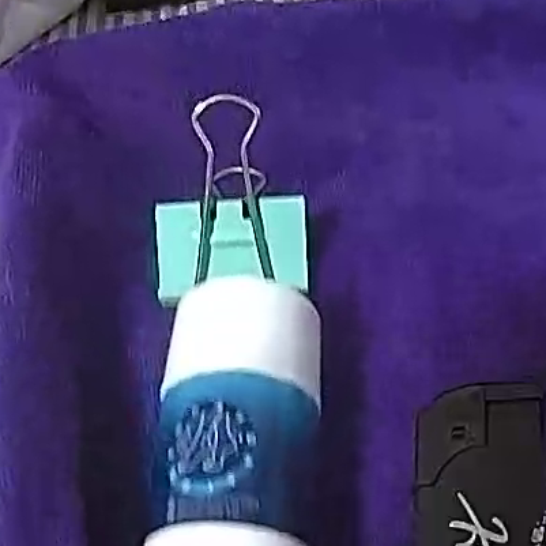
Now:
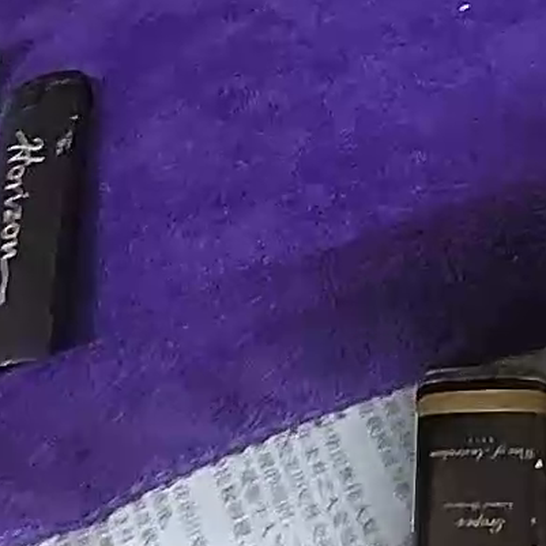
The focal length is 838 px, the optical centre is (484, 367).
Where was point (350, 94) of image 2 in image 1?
out of view
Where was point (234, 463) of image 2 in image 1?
out of view
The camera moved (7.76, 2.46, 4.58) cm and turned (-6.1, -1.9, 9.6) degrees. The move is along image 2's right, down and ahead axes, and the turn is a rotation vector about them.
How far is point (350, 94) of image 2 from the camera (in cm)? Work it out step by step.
Match in image 1: out of view, so can't triangulate
Estimated depth: about 17.9 cm
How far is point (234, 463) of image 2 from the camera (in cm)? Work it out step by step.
Match in image 1: out of view, so can't triangulate
Estimated depth: about 14.0 cm
